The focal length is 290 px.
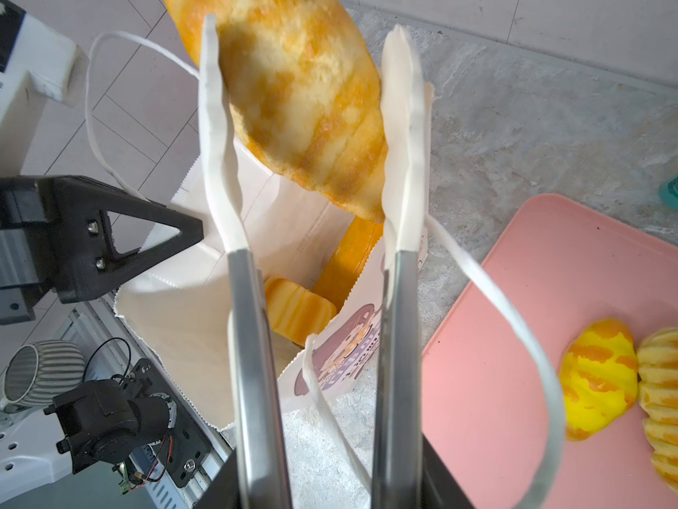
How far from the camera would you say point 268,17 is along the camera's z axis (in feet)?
0.324

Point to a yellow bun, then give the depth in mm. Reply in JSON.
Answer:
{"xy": [597, 379], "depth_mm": 284}

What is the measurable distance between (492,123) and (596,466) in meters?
0.415

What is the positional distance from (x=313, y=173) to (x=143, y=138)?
0.558 metres

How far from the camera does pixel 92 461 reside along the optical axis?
1.042ft

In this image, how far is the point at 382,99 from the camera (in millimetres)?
110

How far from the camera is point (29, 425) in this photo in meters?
0.286

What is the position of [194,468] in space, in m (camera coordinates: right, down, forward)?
(-0.211, 0.291, 0.392)

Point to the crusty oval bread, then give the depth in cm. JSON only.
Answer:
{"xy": [300, 100], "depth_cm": 10.9}

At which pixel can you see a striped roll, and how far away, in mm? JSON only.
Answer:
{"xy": [298, 309], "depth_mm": 275}

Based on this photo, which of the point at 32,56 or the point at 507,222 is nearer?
the point at 32,56

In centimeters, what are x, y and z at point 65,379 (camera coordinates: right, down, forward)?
(-46.9, 19.9, 46.5)

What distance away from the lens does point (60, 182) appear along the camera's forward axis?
15.3 cm

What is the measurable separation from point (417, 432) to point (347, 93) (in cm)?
10.3

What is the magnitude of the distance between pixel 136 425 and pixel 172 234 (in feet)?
0.964

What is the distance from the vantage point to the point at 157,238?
203 millimetres

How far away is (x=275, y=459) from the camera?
0.197 feet

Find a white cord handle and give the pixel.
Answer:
[513, 317]

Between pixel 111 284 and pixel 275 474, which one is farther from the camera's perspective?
pixel 111 284

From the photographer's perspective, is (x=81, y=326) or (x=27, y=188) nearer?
(x=27, y=188)

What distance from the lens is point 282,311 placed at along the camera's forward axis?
0.274 metres
